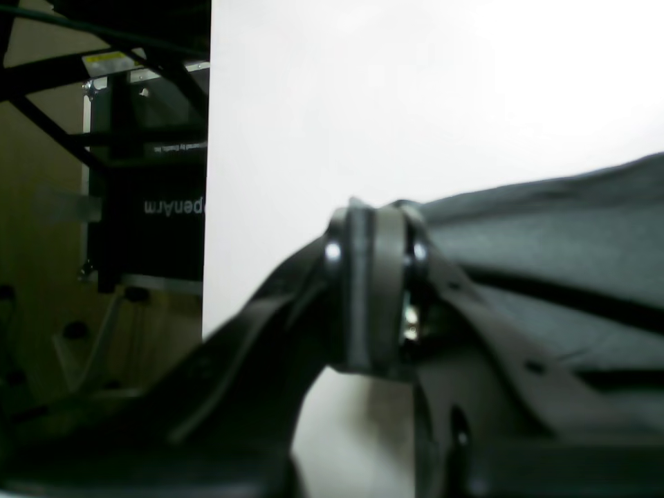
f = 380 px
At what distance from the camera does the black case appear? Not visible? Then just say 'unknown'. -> approx. 100.7 centimetres
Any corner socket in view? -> no
